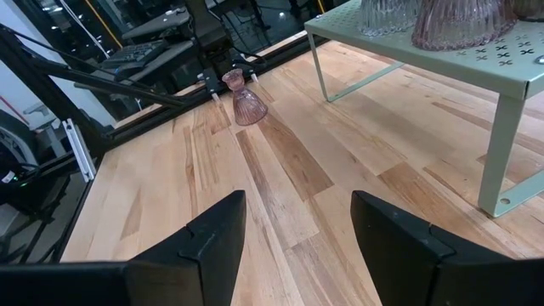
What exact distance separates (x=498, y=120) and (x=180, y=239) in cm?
21.0

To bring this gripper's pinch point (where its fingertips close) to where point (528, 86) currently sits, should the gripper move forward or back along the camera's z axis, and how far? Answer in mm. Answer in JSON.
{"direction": "forward", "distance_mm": 44}

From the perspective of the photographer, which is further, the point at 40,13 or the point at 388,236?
the point at 40,13

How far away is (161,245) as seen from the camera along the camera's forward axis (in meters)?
0.063

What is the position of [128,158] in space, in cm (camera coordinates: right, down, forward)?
(-33.3, 1.2, 61.7)

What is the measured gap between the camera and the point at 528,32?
7.33 inches

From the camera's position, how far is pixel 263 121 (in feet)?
1.695

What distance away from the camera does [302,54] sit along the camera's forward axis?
0.715 meters

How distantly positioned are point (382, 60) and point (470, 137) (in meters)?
0.269

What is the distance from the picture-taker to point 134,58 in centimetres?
95.7

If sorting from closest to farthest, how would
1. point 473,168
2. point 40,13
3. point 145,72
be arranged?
point 473,168
point 145,72
point 40,13

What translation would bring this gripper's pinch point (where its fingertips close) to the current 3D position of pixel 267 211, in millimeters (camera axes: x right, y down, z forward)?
(-22, 53, 230)

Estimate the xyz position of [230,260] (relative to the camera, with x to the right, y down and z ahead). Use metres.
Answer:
(-0.014, 0.032, 0.082)

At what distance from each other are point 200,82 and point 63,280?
2.729 ft

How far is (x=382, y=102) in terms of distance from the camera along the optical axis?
424 mm

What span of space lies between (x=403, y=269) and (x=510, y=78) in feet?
0.508

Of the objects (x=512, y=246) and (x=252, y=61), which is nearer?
(x=512, y=246)

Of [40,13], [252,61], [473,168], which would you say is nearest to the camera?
[473,168]

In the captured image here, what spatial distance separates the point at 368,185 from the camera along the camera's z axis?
1.025 ft

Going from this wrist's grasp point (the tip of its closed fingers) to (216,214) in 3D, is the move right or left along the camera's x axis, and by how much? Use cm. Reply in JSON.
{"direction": "left", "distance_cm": 2.8}

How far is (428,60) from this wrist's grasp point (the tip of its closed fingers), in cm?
17.3

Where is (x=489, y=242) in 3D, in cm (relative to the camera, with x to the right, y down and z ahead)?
(17.4, 7.3, 22.3)

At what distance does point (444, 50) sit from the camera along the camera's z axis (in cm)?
20.7

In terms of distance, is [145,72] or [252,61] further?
[145,72]

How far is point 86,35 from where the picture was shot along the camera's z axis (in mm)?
2137

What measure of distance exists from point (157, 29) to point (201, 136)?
75.7 cm

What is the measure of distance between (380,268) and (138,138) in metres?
0.723
